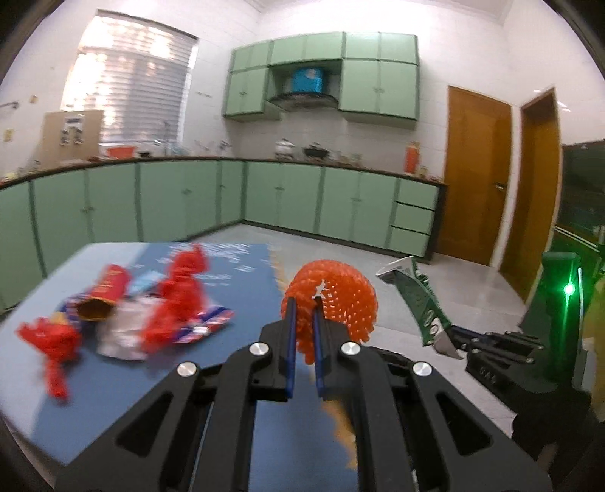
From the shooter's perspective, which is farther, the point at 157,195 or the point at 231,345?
the point at 157,195

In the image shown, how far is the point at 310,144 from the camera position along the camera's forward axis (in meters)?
2.702

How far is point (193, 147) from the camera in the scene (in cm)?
230.4

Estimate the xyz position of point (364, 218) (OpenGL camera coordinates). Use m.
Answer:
(0.574, 0.287, -2.179)

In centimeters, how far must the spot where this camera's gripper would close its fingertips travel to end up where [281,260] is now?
170.5

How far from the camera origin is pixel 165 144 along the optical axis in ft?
6.221

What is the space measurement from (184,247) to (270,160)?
2135 mm

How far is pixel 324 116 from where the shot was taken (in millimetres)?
2539

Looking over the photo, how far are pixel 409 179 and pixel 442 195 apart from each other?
34.8 cm

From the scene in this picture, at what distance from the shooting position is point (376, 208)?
2.102m

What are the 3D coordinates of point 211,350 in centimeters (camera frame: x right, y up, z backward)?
(-11.1, -12.1, -24.3)

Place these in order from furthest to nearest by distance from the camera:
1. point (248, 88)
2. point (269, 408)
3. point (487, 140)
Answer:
point (248, 88)
point (487, 140)
point (269, 408)

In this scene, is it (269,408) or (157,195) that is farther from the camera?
(157,195)

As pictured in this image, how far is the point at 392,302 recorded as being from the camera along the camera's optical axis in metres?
1.367

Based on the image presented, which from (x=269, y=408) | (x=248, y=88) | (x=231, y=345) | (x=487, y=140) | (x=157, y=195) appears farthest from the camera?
(x=248, y=88)

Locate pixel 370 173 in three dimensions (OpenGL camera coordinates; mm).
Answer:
(614, 699, -2027)

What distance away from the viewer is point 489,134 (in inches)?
71.01

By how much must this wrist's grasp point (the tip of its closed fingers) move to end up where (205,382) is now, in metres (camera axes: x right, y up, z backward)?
(-0.033, -0.011, 0.066)

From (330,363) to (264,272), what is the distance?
39.3 cm

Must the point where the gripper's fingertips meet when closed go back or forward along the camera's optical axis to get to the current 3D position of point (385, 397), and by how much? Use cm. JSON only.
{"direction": "back", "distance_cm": 7.7}

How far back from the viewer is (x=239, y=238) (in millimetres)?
2233

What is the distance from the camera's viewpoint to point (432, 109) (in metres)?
2.021

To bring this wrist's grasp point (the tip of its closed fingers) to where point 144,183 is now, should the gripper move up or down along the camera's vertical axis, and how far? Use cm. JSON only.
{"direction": "up", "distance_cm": 52.9}

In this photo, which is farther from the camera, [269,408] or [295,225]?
[295,225]

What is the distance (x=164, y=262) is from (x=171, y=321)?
0.272 metres

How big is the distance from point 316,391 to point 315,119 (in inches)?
116.67

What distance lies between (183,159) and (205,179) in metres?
0.340
